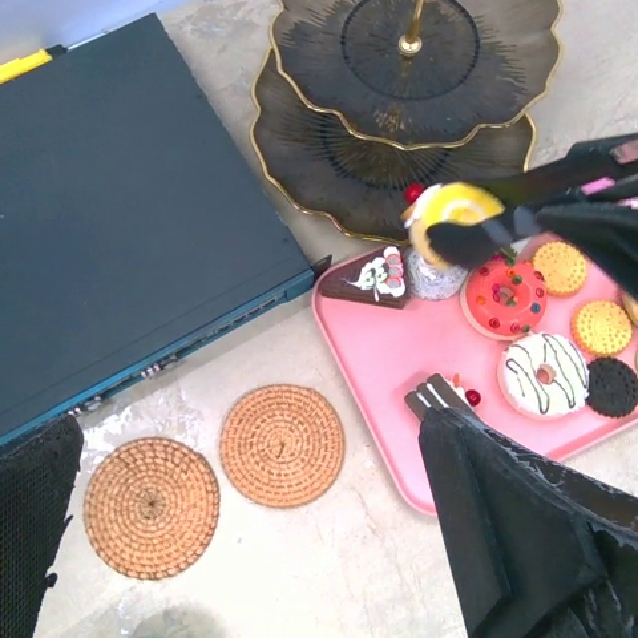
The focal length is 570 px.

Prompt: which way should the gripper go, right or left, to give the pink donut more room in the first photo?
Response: Left

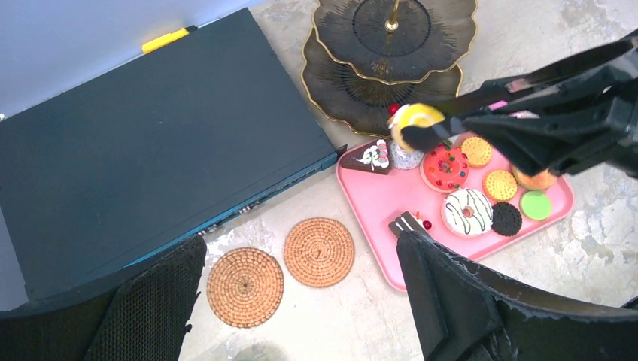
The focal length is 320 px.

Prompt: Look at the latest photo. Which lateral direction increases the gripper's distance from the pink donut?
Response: Left

